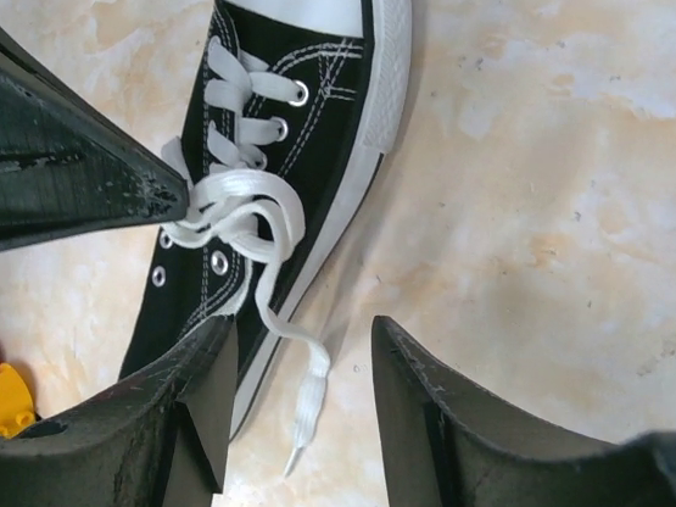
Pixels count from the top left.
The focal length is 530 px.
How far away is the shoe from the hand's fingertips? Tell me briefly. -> Around 8.8cm to the shoe.
